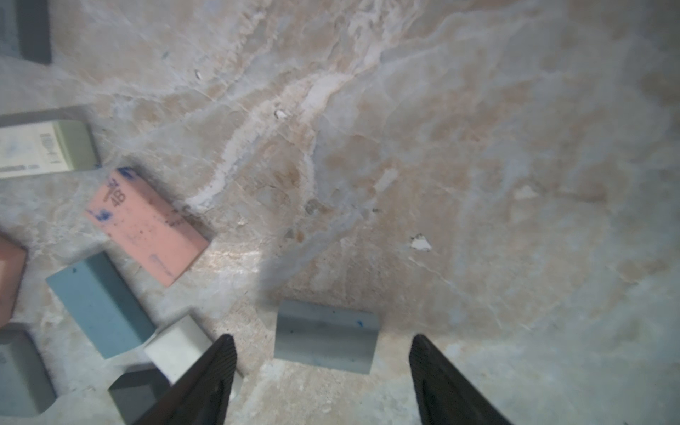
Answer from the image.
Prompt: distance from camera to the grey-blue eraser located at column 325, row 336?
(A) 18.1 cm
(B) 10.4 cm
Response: (B) 10.4 cm

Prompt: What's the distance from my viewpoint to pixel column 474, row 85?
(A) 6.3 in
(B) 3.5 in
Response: (B) 3.5 in

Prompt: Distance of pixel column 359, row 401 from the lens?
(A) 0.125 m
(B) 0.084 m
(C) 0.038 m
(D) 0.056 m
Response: (A) 0.125 m

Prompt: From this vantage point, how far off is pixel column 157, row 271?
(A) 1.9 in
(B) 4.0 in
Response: (B) 4.0 in

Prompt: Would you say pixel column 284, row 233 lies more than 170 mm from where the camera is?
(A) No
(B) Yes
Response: (A) No

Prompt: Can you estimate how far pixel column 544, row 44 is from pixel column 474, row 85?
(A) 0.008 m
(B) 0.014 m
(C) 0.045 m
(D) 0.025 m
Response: (D) 0.025 m

